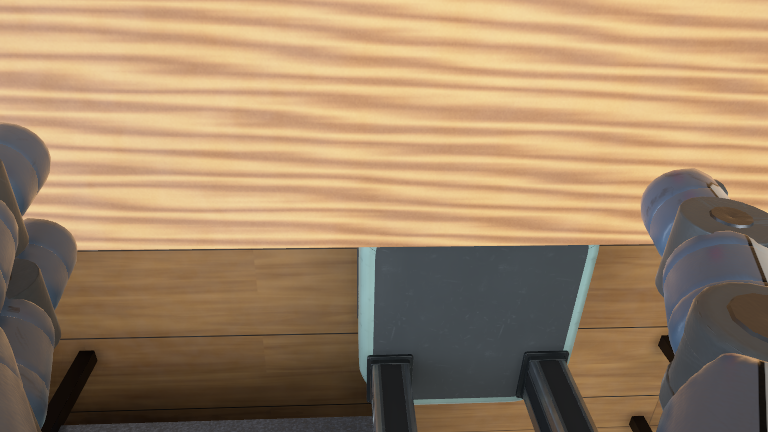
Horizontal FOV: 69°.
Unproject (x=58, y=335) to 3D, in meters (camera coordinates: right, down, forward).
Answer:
(-0.067, 0.024, 0.114)

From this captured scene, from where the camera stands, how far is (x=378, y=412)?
43.00 inches

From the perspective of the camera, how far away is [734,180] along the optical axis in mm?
448

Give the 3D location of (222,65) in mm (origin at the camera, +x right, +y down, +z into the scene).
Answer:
(-110, -103, 378)

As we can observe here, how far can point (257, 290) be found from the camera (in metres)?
1.428

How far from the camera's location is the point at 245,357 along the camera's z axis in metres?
1.542

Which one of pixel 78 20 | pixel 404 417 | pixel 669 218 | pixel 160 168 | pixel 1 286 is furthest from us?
pixel 404 417

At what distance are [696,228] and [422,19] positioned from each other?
0.983 ft

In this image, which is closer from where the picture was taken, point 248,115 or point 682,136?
point 248,115

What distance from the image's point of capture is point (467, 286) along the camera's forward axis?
3.717 feet

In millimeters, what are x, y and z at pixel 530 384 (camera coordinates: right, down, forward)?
(324, 373, 1226)

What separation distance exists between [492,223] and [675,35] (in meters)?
0.187

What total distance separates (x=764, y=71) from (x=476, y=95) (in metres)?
0.211

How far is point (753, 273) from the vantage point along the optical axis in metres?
0.090

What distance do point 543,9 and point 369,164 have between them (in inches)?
6.38

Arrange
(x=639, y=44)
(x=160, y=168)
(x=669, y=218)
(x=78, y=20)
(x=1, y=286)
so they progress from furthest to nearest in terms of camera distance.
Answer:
(x=160, y=168), (x=639, y=44), (x=78, y=20), (x=669, y=218), (x=1, y=286)

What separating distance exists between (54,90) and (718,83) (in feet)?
1.546

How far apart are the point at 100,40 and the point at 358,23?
6.70 inches

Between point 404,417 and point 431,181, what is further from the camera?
point 404,417

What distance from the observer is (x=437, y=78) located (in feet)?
1.284

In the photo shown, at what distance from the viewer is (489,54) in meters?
0.385

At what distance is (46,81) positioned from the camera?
14.82 inches

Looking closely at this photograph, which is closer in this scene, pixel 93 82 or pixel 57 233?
pixel 57 233
